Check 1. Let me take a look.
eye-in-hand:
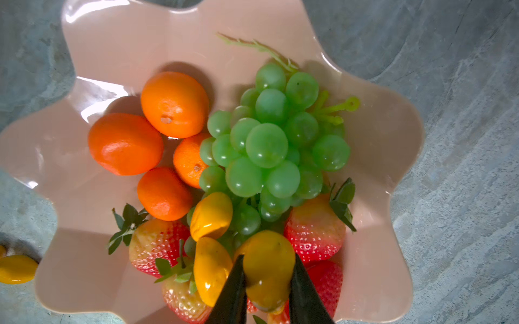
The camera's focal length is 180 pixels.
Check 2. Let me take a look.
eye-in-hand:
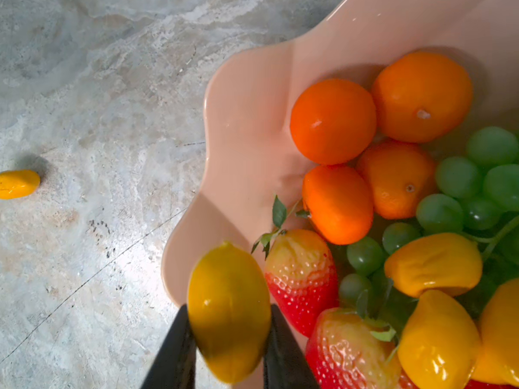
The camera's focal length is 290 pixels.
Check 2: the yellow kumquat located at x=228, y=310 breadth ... 0.023m
